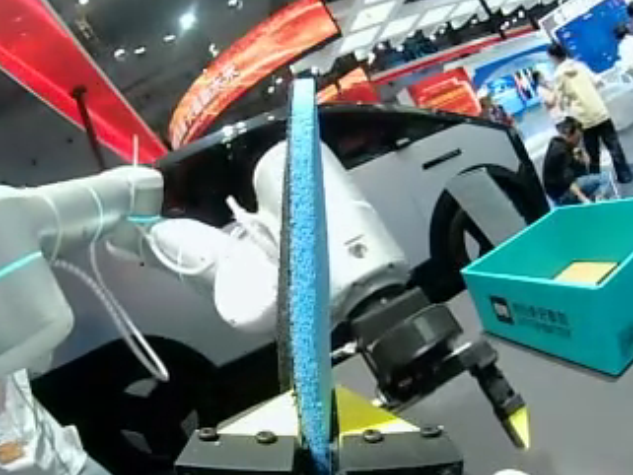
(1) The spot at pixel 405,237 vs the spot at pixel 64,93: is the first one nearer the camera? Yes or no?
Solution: Yes
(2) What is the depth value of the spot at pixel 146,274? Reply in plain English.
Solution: 253 cm from the camera.
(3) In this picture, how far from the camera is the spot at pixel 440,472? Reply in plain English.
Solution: 7 cm from the camera.
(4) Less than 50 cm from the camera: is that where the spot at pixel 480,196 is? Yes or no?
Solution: No
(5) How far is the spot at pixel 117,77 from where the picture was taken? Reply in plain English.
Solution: Approximately 645 cm.
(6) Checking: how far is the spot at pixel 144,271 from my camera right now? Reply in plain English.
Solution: About 253 cm.
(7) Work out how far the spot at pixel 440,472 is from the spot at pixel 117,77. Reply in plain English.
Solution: 784 cm or so.
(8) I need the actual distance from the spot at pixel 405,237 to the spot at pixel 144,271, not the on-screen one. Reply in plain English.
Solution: Around 174 cm, point to point.
